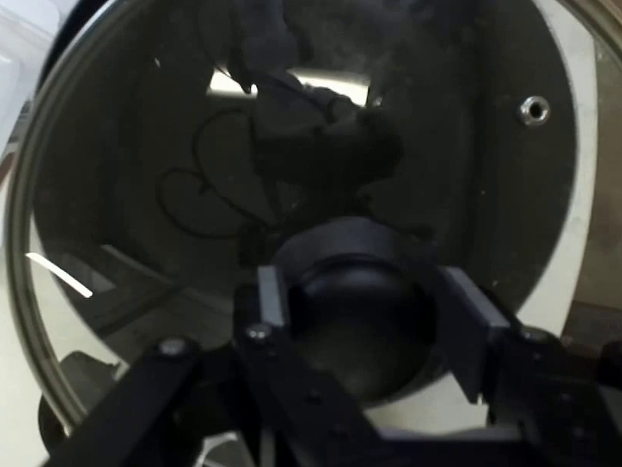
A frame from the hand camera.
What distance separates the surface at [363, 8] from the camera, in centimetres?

The estimated depth of the surface at [363, 8] from the camera is 20.6 centimetres.

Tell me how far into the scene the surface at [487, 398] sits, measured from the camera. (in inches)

The estimated depth of the surface at [487, 398] from the camera is 5.5 inches.

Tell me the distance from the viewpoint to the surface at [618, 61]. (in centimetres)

In camera coordinates, the surface at [618, 61] has a depth of 20.3 centimetres.

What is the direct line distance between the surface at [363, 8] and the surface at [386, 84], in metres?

The surface at [363, 8] and the surface at [386, 84] are 0.028 metres apart.

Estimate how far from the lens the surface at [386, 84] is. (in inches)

In camera coordinates, the surface at [386, 84] has a depth of 8.5 inches.

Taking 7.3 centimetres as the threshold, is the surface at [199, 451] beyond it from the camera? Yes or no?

Yes.

